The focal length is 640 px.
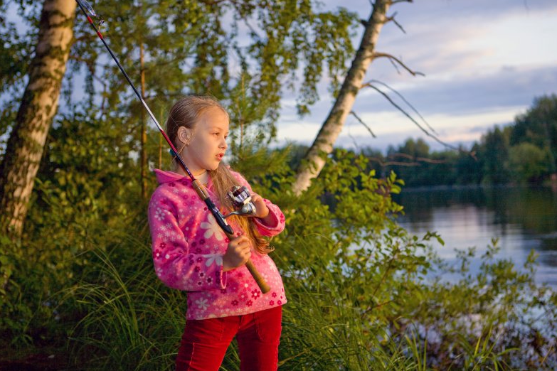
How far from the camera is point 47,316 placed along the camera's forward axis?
4801 mm

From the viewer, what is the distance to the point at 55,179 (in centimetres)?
652

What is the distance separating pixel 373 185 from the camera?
5.88 meters

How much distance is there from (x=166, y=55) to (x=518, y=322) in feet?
15.7

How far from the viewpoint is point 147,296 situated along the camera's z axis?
4.32m

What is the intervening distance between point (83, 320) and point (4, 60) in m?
4.40

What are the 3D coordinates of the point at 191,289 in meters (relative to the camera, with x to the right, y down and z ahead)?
(-0.31, 0.37, 2.30)

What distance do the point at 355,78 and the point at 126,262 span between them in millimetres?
3257

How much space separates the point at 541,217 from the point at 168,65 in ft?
78.3

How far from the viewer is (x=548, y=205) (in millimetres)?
34032

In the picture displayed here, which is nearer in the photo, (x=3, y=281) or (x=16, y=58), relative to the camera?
(x=3, y=281)

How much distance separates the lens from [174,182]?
248 cm

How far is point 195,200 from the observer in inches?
96.5

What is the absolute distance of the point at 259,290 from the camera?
95.4 inches

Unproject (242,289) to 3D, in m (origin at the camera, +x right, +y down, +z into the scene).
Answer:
(-0.14, 0.39, 2.38)

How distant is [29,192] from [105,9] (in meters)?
2.26

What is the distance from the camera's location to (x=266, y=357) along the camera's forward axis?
97.3 inches

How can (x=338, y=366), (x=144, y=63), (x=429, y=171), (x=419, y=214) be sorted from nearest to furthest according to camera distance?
(x=338, y=366)
(x=144, y=63)
(x=419, y=214)
(x=429, y=171)

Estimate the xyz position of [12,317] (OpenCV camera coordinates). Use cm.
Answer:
(-200, 99, 483)

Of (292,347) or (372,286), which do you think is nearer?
(292,347)

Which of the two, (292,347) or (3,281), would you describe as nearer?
(292,347)

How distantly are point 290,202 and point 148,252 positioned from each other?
116cm

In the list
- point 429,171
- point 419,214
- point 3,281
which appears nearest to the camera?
point 3,281
